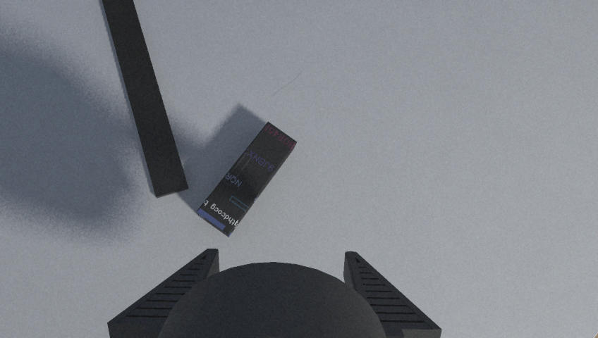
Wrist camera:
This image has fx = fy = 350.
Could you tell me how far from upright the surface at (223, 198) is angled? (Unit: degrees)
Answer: 90°
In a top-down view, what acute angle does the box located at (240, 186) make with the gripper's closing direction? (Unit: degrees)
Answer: 57°
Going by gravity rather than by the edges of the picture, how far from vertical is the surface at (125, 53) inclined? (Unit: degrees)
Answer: 90°
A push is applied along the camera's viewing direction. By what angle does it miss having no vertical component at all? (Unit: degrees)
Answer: 70°
